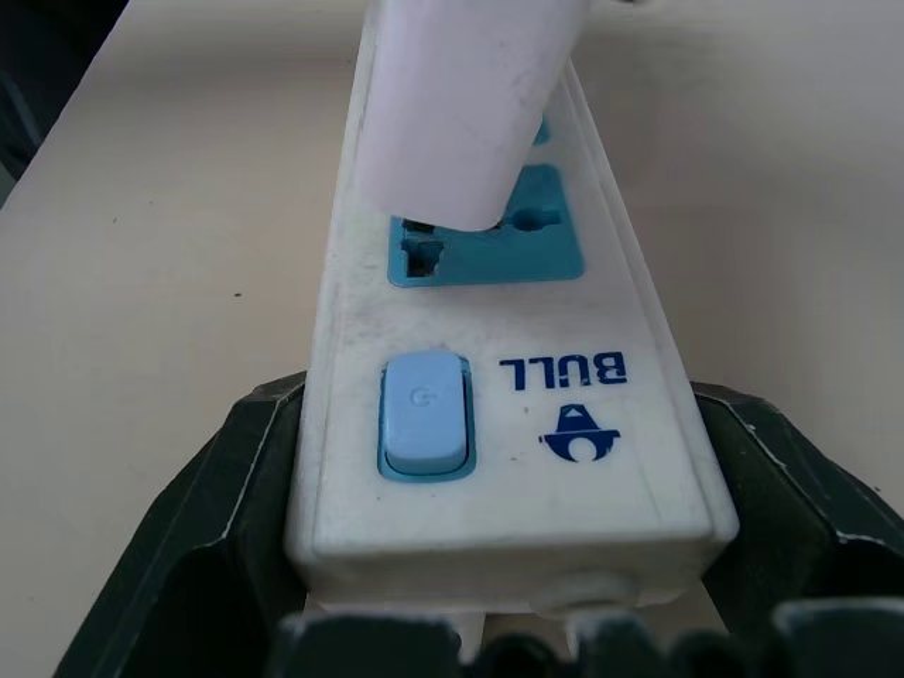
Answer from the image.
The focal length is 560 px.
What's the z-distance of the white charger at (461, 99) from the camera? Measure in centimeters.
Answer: 7cm
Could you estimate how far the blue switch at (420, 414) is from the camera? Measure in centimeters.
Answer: 7cm
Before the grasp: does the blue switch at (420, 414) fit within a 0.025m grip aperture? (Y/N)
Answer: Y
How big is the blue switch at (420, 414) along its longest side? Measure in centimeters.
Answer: 2cm
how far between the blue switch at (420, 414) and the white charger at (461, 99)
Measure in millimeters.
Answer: 39mm
